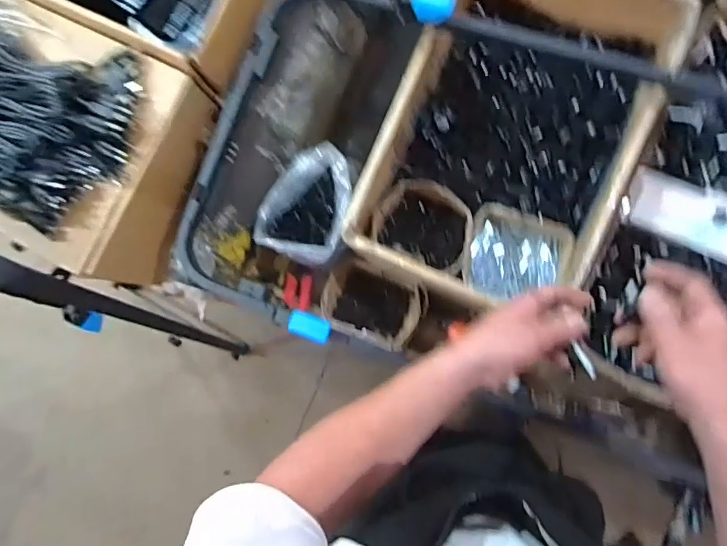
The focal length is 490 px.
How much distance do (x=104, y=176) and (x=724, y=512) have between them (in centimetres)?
85.2

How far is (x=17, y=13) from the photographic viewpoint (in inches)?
30.75

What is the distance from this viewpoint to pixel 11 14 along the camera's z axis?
0.78m

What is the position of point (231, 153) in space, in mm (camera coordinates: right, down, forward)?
(-199, -180, 746)

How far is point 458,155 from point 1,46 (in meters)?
0.75

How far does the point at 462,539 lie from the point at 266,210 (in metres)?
0.55

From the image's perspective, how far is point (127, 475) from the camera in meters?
1.77

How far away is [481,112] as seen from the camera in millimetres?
854

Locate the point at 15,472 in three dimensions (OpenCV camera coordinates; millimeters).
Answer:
(-1207, 692, 1712)

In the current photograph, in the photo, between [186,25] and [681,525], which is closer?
[681,525]

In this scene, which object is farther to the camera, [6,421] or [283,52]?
[6,421]

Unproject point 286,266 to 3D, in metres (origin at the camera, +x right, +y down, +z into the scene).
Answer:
(-0.147, -0.013, 0.940)

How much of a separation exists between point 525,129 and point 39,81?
760 millimetres

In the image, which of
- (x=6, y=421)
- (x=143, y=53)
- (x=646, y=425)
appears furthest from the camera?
(x=6, y=421)

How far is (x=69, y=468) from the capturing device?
173.3 centimetres

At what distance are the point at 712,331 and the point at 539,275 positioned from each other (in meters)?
0.37

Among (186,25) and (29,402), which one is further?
(29,402)

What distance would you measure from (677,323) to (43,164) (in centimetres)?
84.7

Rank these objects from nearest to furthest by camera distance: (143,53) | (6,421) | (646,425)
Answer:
(143,53), (646,425), (6,421)

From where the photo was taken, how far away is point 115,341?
5.605 ft

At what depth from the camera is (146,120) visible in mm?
732

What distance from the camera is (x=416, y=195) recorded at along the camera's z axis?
0.85 m

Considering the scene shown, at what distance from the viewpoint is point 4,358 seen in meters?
1.67
